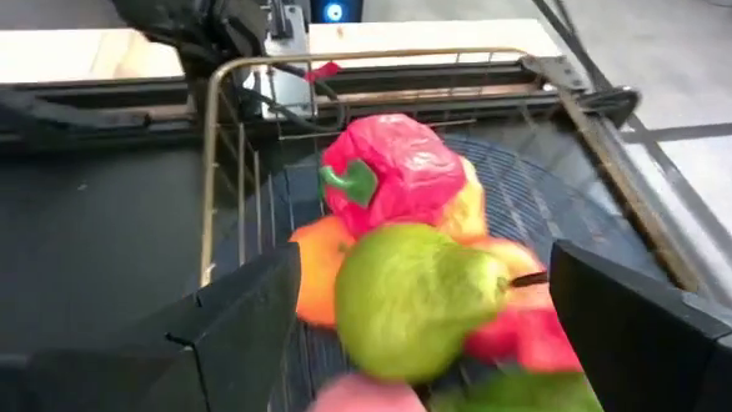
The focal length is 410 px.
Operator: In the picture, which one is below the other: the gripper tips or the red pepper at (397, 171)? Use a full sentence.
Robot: The gripper tips appear below the red pepper at (397, 171) in the picture.
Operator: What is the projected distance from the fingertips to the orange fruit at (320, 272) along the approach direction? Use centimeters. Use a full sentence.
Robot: Along the tool axis, the orange fruit at (320, 272) sits beyond the tool tip by 9.6 centimeters.
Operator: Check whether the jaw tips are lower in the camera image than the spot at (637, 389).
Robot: No.
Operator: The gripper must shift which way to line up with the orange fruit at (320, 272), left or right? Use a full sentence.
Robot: From the hand's current position, the orange fruit at (320, 272) is to the left.
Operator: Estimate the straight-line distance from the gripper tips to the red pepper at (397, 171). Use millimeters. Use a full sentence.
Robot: The gap from the gripper tips to the red pepper at (397, 171) is around 91 millimeters.
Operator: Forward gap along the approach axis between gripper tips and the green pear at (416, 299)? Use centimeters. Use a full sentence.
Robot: Projected onto the approach axis, the distance from the fingertips to the green pear at (416, 299) comes to 4.4 centimeters.
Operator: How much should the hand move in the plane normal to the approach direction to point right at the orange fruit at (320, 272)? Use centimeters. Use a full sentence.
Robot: Move the gripper 5.1 centimeters to the left and 6.3 centimeters down.
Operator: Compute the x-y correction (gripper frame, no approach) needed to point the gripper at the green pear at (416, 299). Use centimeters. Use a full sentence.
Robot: The gripper should go 0.2 centimeters to the left and 4.3 centimeters down.
